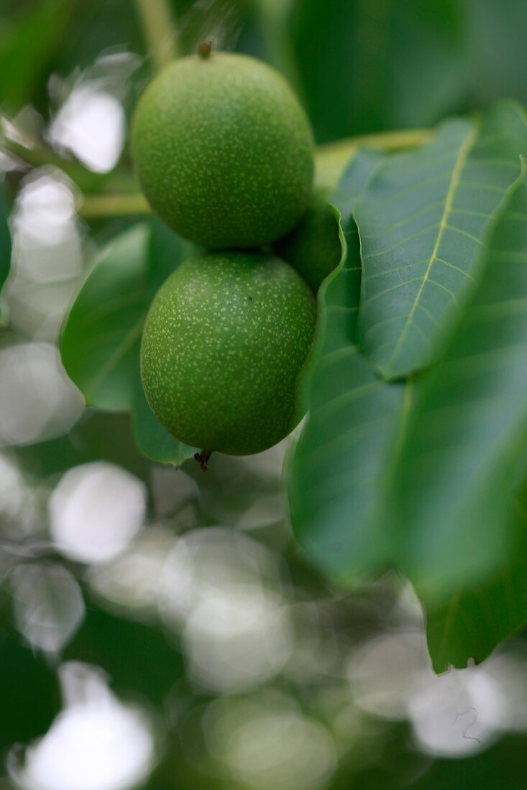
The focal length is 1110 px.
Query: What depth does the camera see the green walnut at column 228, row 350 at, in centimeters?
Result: 26.2
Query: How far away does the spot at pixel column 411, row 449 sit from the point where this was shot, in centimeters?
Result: 20.8
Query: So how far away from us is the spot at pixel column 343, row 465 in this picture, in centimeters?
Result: 21.9
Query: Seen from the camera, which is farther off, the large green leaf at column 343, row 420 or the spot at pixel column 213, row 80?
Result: spot at pixel column 213, row 80
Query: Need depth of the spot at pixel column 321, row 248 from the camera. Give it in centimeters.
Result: 29.4
